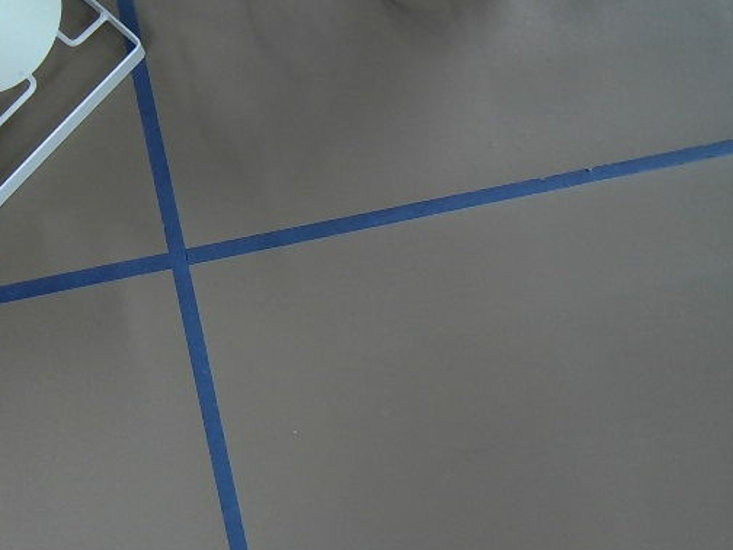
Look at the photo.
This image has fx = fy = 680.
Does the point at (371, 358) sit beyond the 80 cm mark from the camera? No.
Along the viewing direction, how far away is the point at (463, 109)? 43.7 cm.
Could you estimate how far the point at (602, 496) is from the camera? 41.9 cm.
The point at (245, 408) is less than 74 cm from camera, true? Yes.
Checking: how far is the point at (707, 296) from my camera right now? 44.2 cm.
